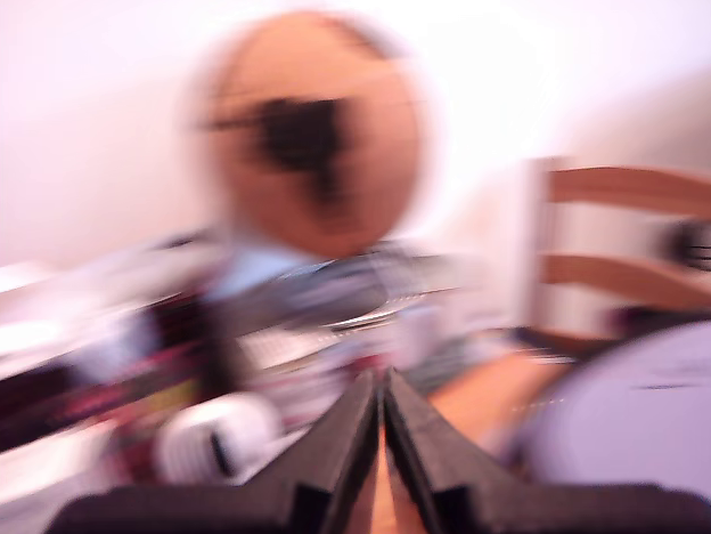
depth to the spot at pixel (366,283) (cm)	58
the spot at pixel (94,322) camera depth (cm)	42
the spot at pixel (472,181) depth (from camera) (cm)	90
